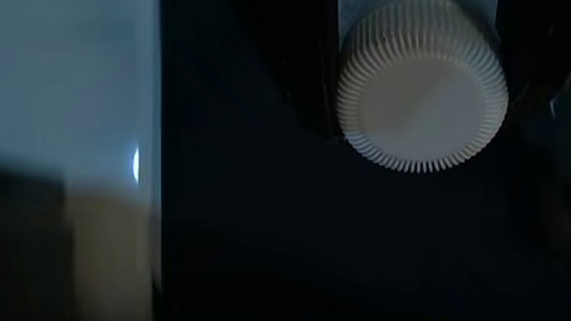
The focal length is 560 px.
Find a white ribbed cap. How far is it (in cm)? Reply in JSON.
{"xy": [423, 81], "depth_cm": 8.2}
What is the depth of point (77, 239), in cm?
58.8
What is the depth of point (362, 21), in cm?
8.5
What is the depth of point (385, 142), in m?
0.089
